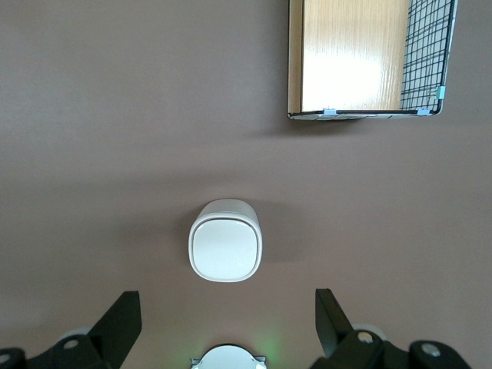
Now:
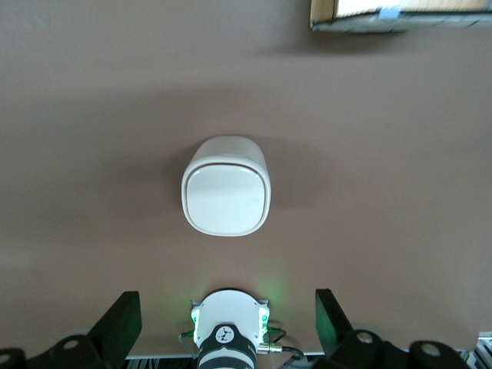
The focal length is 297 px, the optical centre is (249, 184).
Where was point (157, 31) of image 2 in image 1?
[173, 120]
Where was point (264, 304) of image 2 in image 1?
[262, 362]
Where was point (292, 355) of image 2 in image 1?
out of view
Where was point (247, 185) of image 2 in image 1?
[243, 236]
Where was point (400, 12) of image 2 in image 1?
[337, 111]
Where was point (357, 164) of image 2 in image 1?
[335, 222]
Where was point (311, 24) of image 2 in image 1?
[289, 115]
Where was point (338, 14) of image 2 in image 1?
[302, 110]
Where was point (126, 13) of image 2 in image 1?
[151, 109]
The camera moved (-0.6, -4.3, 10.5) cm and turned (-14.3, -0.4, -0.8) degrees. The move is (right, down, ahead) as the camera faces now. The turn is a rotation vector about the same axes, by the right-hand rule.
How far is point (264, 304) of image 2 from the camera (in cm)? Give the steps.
Same point in image 1: (262, 362)
Lens distortion: small
Corrected for the turn = (262, 362) rotated by (14.3, 0.4, 0.8) degrees = (261, 273)
Shift in y = 273 - 304 = -31 px
Pixels from centre = 273 - 184 = 89 px
Depth = (focal length * move down - pixels from centre * move ahead) / shift = (297 * (-4.3) - 89 * 10.5) / (-31) = (-1277.1 - 934.5) / (-31) = -2211.6 / (-31) = 71.3 cm
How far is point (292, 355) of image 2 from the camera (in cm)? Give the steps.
Same point in image 1: out of view, so can't triangulate
Depth by eye ~ 80.6 cm
